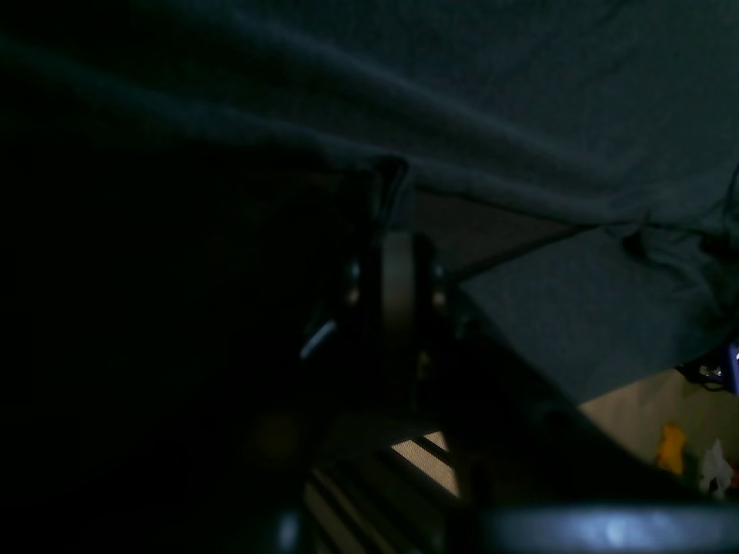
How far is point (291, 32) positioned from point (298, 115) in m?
0.021

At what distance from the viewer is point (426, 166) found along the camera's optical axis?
0.473 feet

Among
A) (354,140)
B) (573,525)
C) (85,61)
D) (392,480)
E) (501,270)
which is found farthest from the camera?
(392,480)

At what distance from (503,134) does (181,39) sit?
11.4cm

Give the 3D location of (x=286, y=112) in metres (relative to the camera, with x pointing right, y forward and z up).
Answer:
(-0.022, 0.116, 0.045)

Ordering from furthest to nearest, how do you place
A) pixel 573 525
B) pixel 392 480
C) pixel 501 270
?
pixel 392 480 → pixel 501 270 → pixel 573 525

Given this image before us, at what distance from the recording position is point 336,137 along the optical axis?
125 mm

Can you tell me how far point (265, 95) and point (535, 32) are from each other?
0.123m

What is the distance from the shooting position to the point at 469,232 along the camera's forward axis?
165mm

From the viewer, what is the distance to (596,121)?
20.2 centimetres

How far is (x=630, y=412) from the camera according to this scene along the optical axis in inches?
65.49

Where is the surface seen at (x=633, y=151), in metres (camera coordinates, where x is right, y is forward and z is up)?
(0.144, 0.222, 0.068)

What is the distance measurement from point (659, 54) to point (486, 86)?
0.144 m

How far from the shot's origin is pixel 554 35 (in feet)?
0.578

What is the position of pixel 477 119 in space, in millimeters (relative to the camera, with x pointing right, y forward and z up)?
(40, 154, 58)

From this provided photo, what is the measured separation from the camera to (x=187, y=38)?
0.100 meters

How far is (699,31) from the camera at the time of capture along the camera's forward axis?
0.810 feet

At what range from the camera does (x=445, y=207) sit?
6.19 inches

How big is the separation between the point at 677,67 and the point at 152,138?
0.930ft

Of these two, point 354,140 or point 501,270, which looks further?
point 501,270

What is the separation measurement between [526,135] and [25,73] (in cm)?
16.0

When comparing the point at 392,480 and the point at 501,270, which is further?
the point at 392,480
